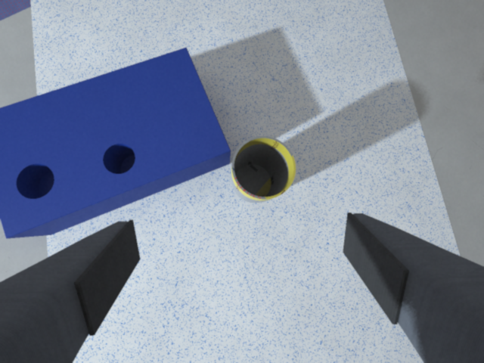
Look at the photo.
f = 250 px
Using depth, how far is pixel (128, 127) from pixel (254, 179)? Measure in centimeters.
11
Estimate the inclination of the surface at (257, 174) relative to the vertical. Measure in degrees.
90
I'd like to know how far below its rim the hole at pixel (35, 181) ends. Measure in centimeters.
2
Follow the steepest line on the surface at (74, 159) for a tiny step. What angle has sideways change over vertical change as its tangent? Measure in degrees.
90
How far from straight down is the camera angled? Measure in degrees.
10
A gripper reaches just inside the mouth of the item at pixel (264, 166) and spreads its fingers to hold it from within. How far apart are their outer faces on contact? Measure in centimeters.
4
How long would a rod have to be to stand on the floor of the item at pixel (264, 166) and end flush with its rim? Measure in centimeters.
6
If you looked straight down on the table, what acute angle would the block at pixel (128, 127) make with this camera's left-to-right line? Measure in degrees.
23
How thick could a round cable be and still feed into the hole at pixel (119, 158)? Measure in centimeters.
2
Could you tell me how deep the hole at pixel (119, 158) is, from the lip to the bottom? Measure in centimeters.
3
